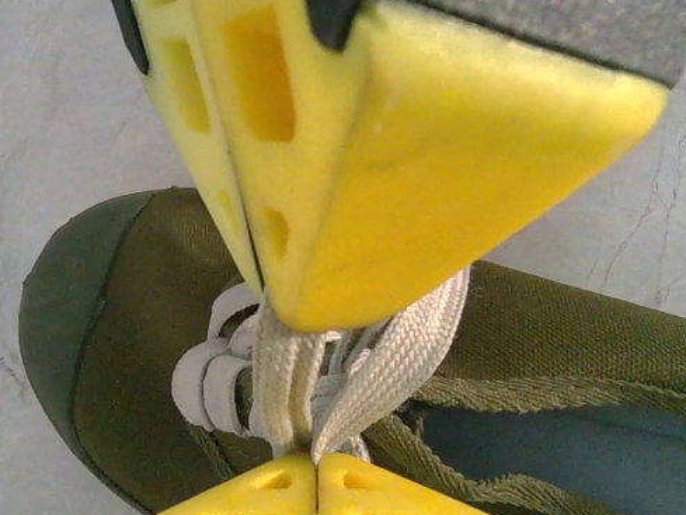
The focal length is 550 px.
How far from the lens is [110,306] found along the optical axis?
0.166 m

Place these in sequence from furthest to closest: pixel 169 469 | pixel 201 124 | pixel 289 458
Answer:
pixel 169 469 → pixel 289 458 → pixel 201 124

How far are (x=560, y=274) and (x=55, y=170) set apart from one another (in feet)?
0.718

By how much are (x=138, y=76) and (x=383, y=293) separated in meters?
0.238

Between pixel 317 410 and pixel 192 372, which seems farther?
pixel 192 372

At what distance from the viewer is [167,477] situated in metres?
0.146

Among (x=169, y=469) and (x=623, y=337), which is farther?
(x=169, y=469)

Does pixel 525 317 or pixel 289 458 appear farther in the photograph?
pixel 525 317

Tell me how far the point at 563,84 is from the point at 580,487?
100 mm

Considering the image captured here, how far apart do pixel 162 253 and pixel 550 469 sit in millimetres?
118

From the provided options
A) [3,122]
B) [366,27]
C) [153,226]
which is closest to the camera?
[366,27]

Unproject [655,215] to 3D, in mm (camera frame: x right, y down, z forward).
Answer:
(97, -13, 175)

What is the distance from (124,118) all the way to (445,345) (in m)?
0.213

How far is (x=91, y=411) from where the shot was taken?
15.7 cm

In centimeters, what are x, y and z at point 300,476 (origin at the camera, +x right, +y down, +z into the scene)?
(-0.6, 3.2, 8.0)

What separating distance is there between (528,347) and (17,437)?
0.623 feet

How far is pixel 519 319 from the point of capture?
12.5cm

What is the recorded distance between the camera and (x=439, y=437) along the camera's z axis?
0.117 metres

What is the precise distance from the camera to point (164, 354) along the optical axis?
0.499 feet

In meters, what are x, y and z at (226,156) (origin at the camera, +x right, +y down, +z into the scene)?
(-0.013, -0.011, 0.060)

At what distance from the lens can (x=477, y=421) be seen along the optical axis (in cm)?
11.6

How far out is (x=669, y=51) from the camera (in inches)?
1.80

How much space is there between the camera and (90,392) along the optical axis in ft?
0.523
